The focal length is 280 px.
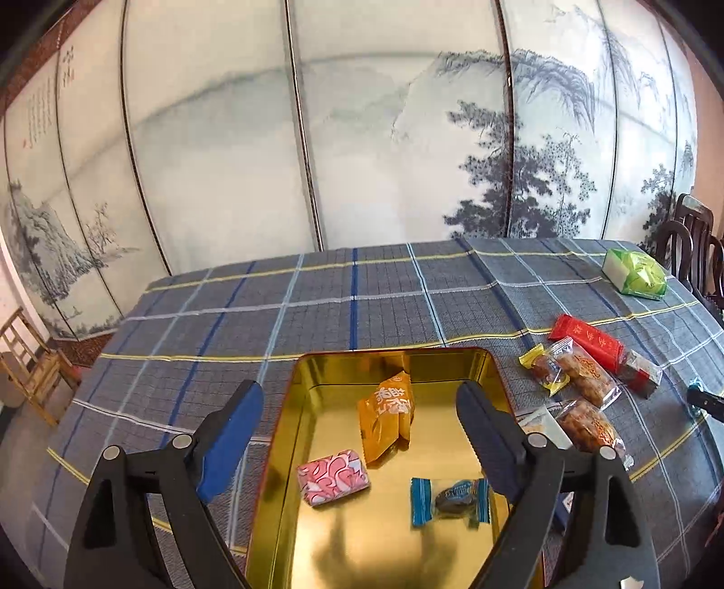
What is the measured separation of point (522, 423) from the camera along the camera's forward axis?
0.645ft

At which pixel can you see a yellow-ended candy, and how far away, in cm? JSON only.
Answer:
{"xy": [543, 369], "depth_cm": 23.6}

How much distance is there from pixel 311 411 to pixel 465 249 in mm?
400

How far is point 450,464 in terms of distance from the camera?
19.5 cm

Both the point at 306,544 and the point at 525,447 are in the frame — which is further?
the point at 306,544

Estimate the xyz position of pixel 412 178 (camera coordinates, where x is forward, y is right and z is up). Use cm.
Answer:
(59.7, 12.1, 30.5)

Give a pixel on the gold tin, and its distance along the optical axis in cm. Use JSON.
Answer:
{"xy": [317, 544], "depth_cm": 14.9}

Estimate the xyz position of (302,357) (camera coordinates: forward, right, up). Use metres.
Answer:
(0.244, -0.051, -0.044)

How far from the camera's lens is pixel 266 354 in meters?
0.324

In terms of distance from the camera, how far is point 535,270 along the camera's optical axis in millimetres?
420

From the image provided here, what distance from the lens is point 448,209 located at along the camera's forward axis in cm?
63.8

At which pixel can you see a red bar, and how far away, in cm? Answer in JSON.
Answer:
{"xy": [588, 342], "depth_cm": 25.8}

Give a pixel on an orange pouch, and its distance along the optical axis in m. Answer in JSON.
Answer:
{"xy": [387, 415], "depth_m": 0.207}

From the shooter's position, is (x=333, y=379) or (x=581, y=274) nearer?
(x=333, y=379)

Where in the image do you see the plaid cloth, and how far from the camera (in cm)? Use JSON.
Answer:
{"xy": [226, 326], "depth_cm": 37.5}

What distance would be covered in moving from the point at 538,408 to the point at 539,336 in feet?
0.370

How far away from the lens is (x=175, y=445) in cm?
6.2

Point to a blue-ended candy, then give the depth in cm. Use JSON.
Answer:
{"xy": [450, 501], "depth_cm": 15.0}

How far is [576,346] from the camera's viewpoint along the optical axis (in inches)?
9.91

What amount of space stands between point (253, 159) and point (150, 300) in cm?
39.9

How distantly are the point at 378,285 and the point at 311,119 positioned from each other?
1.367ft

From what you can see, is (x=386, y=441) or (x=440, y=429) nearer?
(x=386, y=441)

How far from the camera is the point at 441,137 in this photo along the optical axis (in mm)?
531
